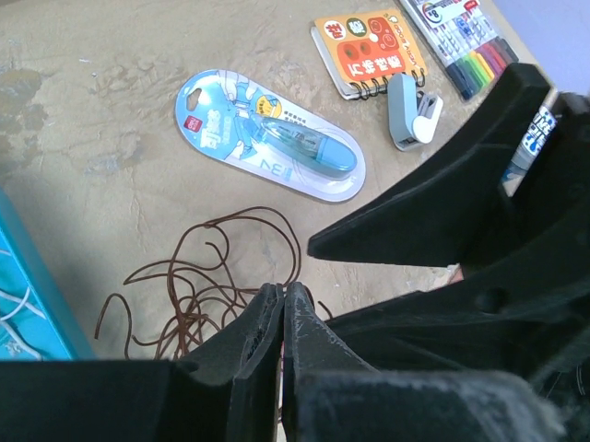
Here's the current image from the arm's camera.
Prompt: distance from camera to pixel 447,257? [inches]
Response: ~7.6 inches.

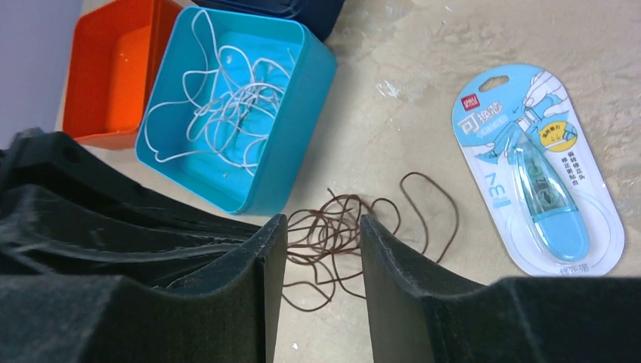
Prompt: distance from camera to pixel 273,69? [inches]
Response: ~14.3 inches.

